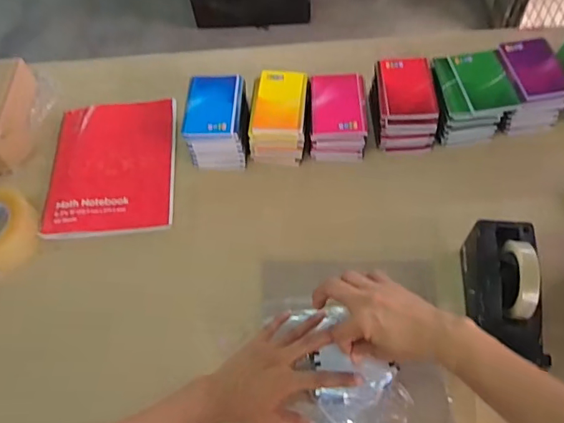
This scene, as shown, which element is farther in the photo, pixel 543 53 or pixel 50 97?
pixel 50 97

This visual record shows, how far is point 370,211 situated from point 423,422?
0.363 m

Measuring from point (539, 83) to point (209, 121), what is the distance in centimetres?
57.4

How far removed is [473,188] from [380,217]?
6.49 inches

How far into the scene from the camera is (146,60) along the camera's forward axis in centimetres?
106.0

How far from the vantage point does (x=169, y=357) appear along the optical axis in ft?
2.372

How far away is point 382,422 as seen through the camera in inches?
24.07

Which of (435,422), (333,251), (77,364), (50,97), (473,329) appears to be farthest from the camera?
(50,97)

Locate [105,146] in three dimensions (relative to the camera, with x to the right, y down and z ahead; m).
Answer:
(-0.335, -0.122, 0.884)

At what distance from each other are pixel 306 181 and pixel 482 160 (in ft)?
1.004

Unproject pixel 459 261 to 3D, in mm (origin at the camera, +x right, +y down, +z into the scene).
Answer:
(276, 77, 727)

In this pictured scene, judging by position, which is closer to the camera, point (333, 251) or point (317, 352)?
point (317, 352)

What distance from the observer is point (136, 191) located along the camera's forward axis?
82.5 centimetres

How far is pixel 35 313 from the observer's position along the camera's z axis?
73.4 cm

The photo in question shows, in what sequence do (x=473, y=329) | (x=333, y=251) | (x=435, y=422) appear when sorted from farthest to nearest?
1. (x=333, y=251)
2. (x=435, y=422)
3. (x=473, y=329)

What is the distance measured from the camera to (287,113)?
78.5 cm

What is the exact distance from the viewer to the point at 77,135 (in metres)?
0.913

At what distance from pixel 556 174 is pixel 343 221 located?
0.348 meters

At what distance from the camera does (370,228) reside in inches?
32.73

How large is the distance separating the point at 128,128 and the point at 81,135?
9.2 cm

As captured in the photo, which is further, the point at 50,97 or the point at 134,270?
the point at 50,97

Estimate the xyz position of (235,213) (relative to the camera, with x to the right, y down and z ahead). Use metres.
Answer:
(-0.081, 0.003, 0.810)

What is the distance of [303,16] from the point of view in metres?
2.621
